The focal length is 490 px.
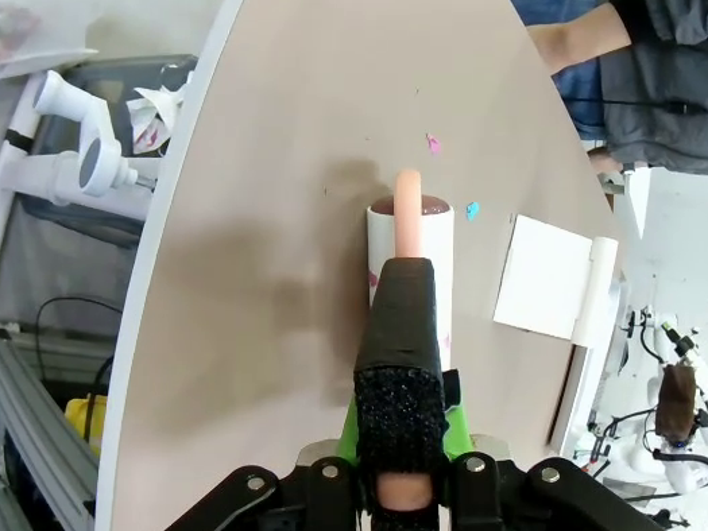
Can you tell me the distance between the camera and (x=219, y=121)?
0.178m

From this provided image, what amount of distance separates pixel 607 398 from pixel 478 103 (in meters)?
3.541

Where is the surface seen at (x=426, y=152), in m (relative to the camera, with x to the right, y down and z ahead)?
(0.045, -0.070, 0.296)

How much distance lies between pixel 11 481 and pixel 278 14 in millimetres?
893

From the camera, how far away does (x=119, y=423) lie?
16.7 centimetres

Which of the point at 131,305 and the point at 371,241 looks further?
the point at 371,241

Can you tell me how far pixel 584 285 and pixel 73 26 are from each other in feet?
2.907

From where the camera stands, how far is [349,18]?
0.723 feet

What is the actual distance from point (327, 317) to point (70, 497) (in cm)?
34.8

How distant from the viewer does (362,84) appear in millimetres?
237

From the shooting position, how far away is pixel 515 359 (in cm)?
51.7

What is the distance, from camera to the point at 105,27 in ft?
2.741

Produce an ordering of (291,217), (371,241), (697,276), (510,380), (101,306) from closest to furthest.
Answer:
(291,217) → (371,241) → (510,380) → (101,306) → (697,276)

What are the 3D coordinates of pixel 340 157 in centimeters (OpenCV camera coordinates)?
(-0.7, -5.3, 23.5)

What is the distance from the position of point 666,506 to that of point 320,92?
10.312ft

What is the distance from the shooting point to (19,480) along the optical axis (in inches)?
25.81

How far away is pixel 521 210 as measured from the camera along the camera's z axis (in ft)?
1.452

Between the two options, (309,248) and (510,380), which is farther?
(510,380)

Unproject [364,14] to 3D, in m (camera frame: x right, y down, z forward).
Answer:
(0.005, -0.128, 0.227)

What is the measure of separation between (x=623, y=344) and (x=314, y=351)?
2960mm

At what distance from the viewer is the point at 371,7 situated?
231 mm

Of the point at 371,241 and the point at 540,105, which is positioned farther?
the point at 540,105

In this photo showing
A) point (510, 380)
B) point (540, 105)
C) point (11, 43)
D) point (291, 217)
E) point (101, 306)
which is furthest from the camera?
point (101, 306)
